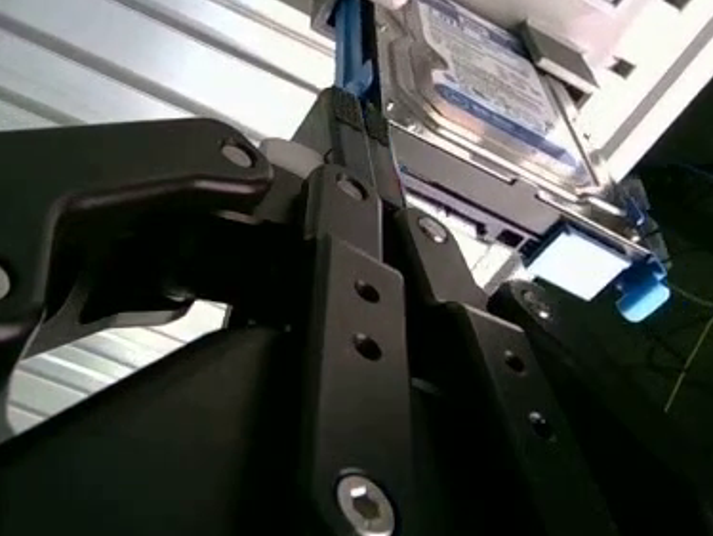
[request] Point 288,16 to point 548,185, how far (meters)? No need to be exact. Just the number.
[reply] 0.17
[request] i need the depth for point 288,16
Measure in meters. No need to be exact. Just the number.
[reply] 0.35
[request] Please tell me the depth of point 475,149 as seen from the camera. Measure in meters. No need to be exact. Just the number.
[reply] 0.23
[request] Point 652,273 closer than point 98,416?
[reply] No.
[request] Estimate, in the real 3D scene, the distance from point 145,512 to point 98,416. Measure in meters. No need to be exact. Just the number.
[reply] 0.01
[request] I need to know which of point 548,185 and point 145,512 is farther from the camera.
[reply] point 548,185
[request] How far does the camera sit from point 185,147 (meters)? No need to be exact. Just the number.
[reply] 0.11
